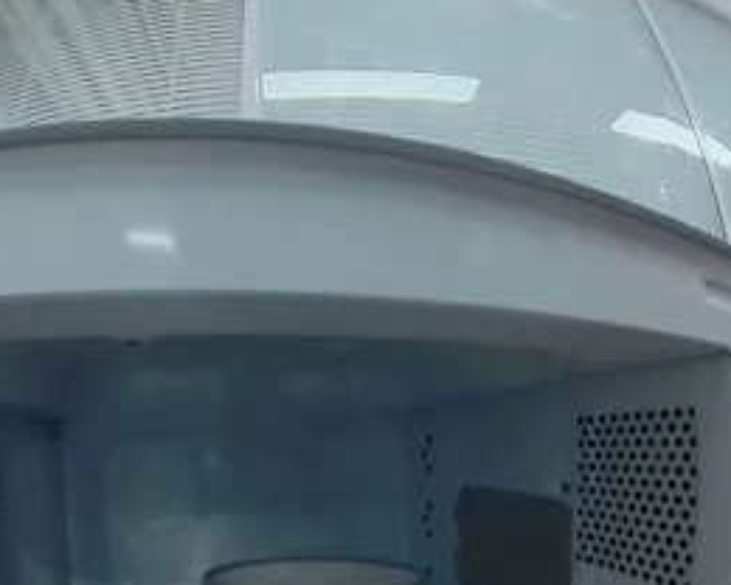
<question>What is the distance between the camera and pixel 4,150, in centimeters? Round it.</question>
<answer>It's 7 centimeters away.</answer>
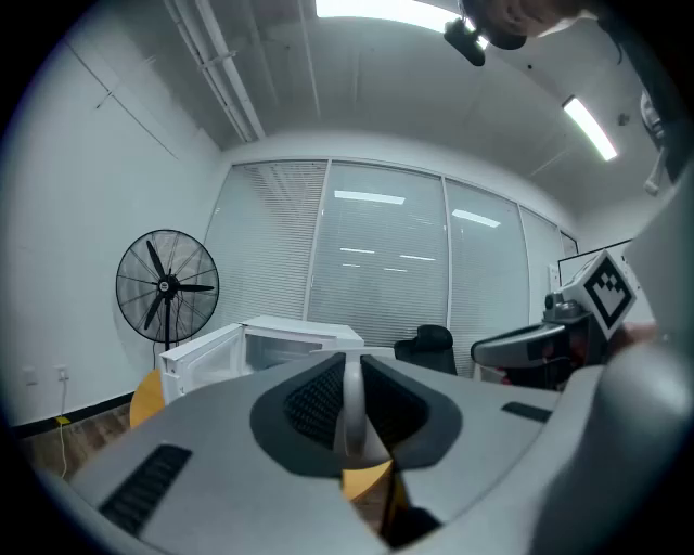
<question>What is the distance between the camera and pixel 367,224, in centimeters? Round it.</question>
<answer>It's 126 centimeters away.</answer>
